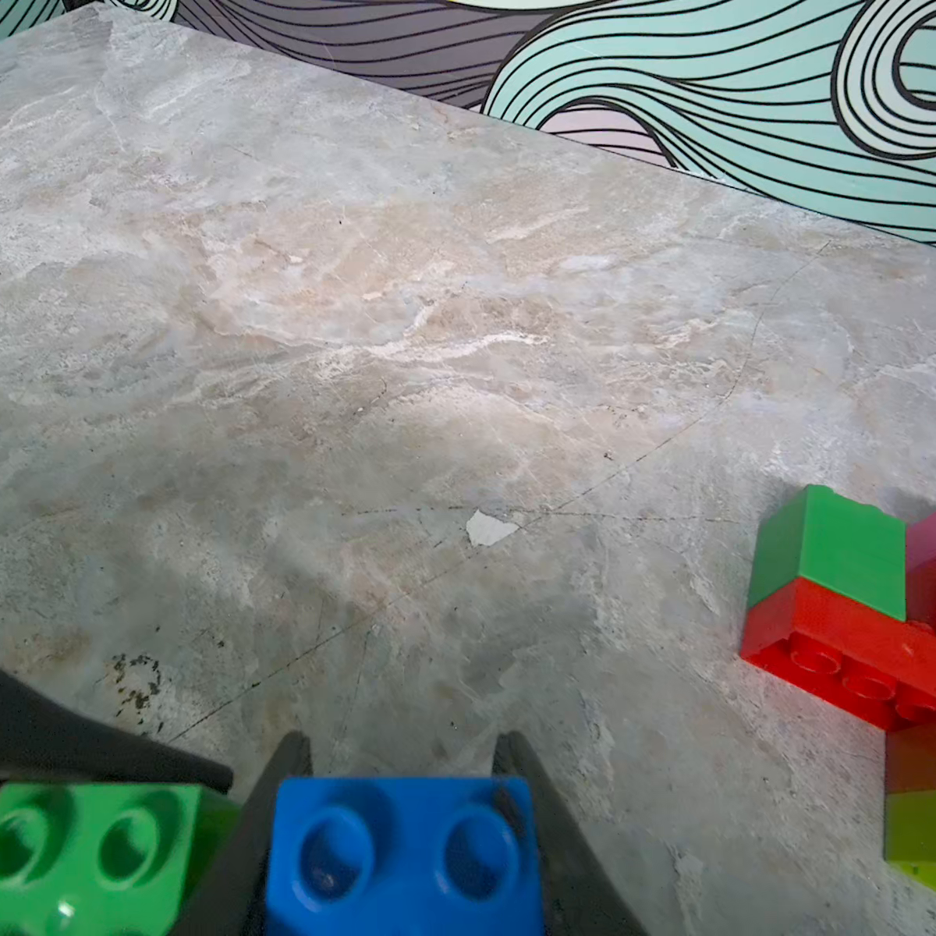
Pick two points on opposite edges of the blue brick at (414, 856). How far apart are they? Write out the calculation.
Real size ≈ 3.0 cm
Edge pixels: (270, 856), (539, 856)
Size in pixels = 539 − 270 = 269 px
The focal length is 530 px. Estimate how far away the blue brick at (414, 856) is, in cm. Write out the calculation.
Depth = focal length × real size / size in pixels = 530 × 3.0 / 269 = 5.9 cm
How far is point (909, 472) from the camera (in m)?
0.238
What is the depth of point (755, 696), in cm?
18.2
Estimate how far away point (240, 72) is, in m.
0.411
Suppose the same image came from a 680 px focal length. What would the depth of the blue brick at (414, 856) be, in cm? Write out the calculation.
Depth = focal length × real size / size in pixels = 680 × 3.0 / 269 = 7.6 cm
